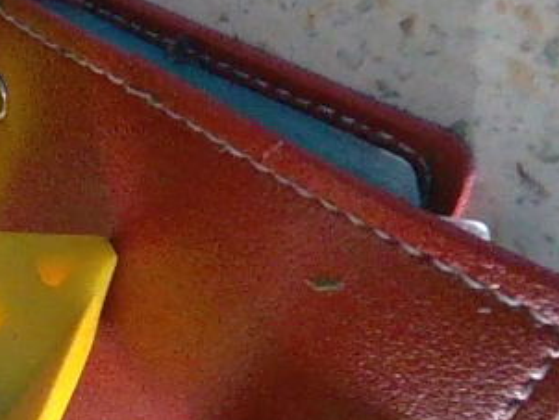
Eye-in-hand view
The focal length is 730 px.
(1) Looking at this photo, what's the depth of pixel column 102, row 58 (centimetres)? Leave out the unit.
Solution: 8.7
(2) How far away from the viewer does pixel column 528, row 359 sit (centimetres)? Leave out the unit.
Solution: 6.9
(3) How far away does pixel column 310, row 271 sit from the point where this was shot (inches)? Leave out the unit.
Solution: 3.1
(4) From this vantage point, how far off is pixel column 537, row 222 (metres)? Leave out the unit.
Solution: 0.080
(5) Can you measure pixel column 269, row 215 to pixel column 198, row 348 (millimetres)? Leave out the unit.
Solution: 22
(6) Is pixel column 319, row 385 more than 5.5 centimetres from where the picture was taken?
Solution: Yes.
